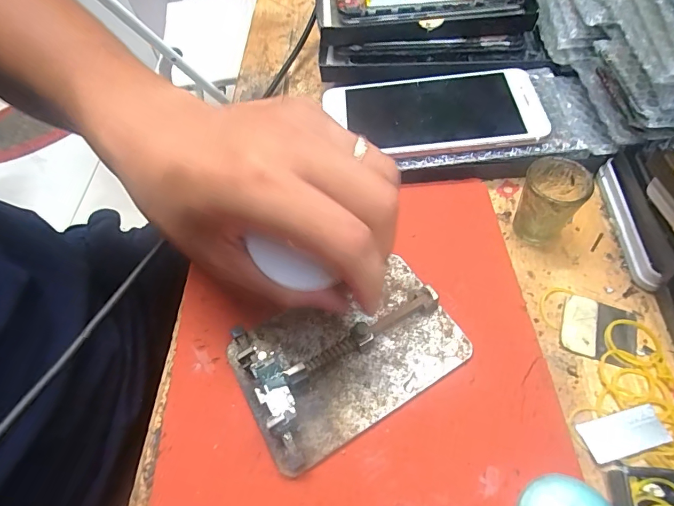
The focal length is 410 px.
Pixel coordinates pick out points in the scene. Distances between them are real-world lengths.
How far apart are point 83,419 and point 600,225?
15.43 inches

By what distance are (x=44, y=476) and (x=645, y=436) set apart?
1.165 ft

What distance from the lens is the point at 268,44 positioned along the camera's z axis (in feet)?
1.351

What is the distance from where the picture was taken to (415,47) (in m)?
0.335

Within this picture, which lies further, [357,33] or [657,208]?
[357,33]

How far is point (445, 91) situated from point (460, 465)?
0.250 metres

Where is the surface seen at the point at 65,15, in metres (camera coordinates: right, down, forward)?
(-0.169, -0.148, 0.265)

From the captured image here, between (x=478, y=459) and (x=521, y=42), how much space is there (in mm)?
316

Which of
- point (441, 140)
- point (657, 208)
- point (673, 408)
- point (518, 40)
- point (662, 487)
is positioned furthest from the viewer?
point (518, 40)

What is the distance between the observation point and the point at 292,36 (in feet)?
1.368

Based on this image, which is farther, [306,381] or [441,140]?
[441,140]

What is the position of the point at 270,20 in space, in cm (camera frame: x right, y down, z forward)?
(-7.0, -24.6, 43.6)

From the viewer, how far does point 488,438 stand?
199 millimetres

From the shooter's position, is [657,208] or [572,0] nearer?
[657,208]

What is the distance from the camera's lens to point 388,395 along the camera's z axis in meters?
0.211

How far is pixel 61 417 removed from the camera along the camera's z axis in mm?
294

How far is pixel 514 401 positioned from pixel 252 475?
13.7 centimetres

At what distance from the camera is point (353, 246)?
0.160 m

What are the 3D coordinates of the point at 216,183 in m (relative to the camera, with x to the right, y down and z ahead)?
(-0.046, -0.027, 0.158)

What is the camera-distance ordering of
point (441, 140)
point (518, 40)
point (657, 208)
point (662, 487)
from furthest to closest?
1. point (518, 40)
2. point (441, 140)
3. point (657, 208)
4. point (662, 487)

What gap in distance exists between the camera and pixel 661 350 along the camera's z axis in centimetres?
21.6

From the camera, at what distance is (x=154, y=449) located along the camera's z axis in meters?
0.216

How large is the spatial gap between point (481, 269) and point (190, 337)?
0.180 meters
